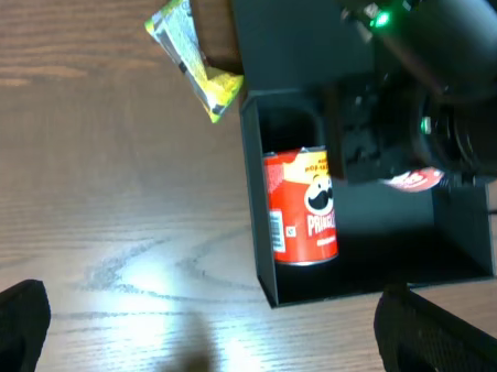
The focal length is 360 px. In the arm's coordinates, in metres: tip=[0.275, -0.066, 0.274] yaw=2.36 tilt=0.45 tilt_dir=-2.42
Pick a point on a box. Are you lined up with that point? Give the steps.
Box: pixel (413, 236)
Where the gripper would land: (199, 203)
Offset right in the picture ~ 0.230 m
Offset up in the picture ~ -0.033 m
Picture right, in the arm's axes = (cos(yaw), sin(yaw)) = (cos(2.36), sin(2.36)) = (-0.710, 0.704)
Picture up, in the arm's axes = (-sin(yaw), cos(yaw)) = (-0.704, -0.710)
Move = offset right * picture right + offset up * picture up = 0.230 * (-0.710, 0.704) + (-0.033) * (-0.704, -0.710) = (-0.140, 0.185) m
Goal = tip + move = (0.275, -0.066) + (-0.140, 0.185) = (0.135, 0.119) m
Length of the move = sqrt((-0.140)**2 + 0.185**2) = 0.232 m
Lined up (within 0.02 m)? 0.232 >= 0.02, so no
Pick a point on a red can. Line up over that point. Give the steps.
Red can: pixel (299, 181)
Where the gripper would land: (199, 203)
Offset right in the picture ~ 0.083 m
Offset up in the picture ~ 0.026 m
Picture right, in the arm's axes = (cos(yaw), sin(yaw)) = (cos(2.36), sin(2.36)) = (-0.710, 0.704)
Picture up, in the arm's axes = (-sin(yaw), cos(yaw)) = (-0.704, -0.710)
Move = offset right * picture right + offset up * picture up = 0.083 * (-0.710, 0.704) + 0.026 * (-0.704, -0.710) = (-0.077, 0.040) m
Goal = tip + move = (0.275, -0.066) + (-0.077, 0.040) = (0.198, -0.026) m
Length of the move = sqrt((-0.077)**2 + 0.040**2) = 0.087 m
Lined up to begin with (within 0.02 m)? 0.087 >= 0.02, so no
